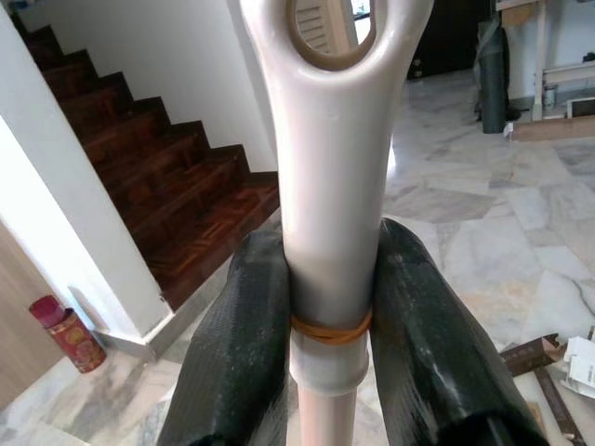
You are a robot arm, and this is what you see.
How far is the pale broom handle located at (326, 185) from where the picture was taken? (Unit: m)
Maybe 0.067 m.
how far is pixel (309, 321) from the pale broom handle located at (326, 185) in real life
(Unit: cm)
Looks like 3.4 cm.
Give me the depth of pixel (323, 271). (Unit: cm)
Its depth is about 7.6 cm.
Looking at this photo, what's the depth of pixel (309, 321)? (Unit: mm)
84 mm or so.
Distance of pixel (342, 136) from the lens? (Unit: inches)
Somewhere near 2.5 in.
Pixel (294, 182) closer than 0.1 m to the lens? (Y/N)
Y
